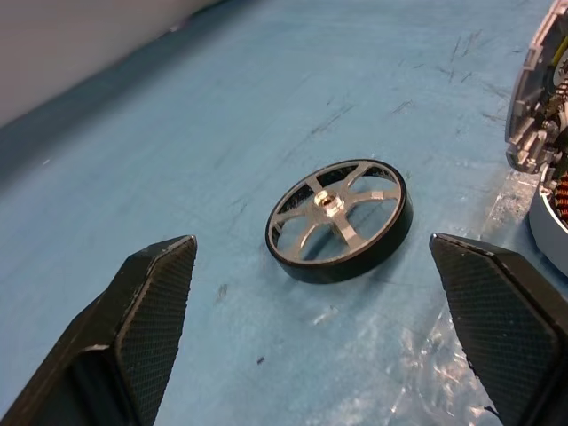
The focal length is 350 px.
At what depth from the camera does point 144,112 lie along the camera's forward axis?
15.22 inches

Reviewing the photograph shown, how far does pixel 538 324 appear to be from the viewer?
0.063m

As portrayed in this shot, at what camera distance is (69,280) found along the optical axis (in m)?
0.245

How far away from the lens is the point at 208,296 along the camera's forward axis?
0.698 feet

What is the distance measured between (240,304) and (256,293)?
0.011 metres

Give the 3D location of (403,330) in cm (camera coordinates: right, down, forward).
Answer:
(5.9, 5.7, 17.2)

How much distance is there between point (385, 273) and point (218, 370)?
103 millimetres

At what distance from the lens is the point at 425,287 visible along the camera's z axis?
18.4 cm

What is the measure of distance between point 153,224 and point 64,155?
183mm

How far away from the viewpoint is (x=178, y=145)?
327mm

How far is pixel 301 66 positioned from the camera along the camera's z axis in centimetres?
36.7

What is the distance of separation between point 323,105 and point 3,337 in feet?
0.971

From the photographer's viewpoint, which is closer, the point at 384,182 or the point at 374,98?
the point at 384,182

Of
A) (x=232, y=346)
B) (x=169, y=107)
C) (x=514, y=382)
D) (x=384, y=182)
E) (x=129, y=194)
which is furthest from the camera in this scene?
(x=169, y=107)

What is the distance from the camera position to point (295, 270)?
0.183 metres

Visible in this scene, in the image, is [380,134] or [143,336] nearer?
[143,336]

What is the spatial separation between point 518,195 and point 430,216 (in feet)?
0.174

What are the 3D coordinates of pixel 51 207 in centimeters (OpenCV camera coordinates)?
(-20.8, -0.9, 30.9)

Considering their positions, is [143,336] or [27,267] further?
[27,267]

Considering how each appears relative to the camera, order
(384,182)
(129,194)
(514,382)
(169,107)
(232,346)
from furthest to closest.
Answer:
(169,107)
(129,194)
(384,182)
(232,346)
(514,382)

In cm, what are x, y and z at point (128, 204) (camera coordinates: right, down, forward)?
(-12.9, -1.0, 28.8)

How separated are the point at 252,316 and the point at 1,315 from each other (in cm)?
18.2

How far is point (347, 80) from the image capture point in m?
0.329
